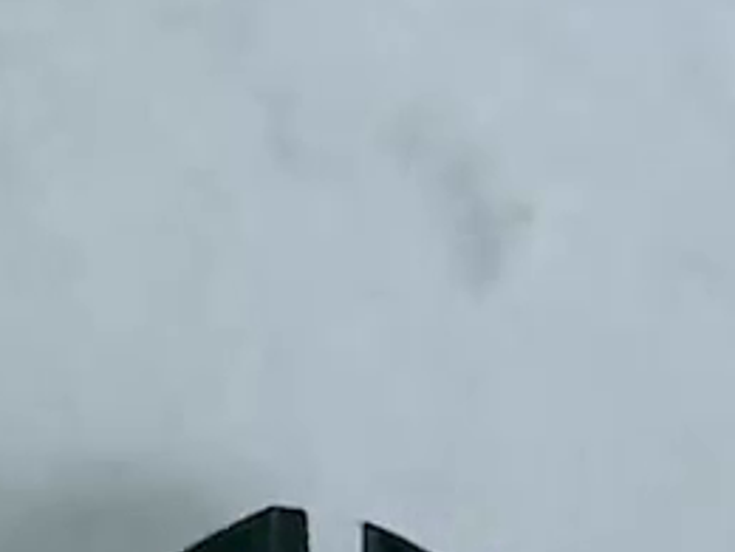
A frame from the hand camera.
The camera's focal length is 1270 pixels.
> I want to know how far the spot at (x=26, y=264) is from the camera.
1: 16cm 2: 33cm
1
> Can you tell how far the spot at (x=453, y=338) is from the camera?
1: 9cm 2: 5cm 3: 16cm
3
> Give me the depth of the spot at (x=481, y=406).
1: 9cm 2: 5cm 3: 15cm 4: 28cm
3
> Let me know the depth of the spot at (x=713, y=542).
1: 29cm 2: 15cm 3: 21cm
2
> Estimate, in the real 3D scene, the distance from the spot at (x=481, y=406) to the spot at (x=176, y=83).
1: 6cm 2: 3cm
1
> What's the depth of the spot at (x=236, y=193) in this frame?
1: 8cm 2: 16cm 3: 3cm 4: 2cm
2
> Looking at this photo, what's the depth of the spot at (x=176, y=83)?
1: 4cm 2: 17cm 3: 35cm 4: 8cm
2
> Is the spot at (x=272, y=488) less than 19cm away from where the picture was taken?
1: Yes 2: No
1
